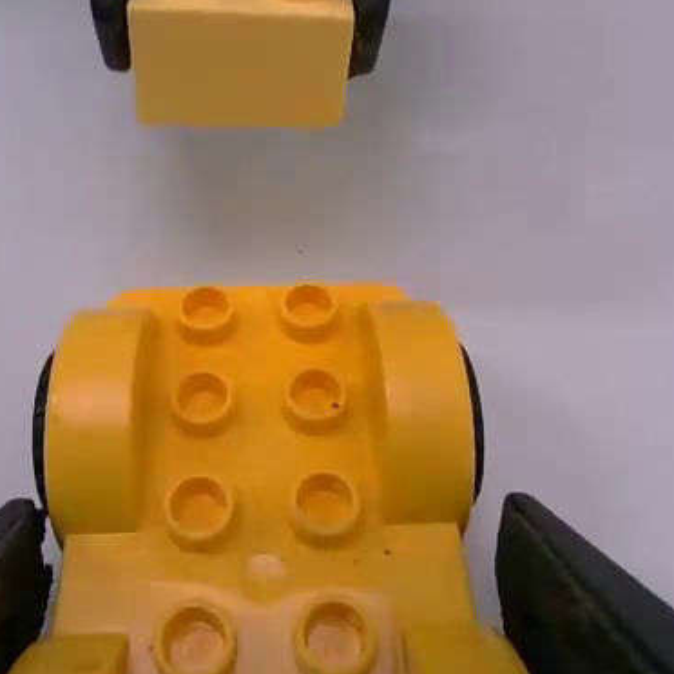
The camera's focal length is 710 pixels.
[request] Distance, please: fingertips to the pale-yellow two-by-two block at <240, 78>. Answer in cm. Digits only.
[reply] 6.5
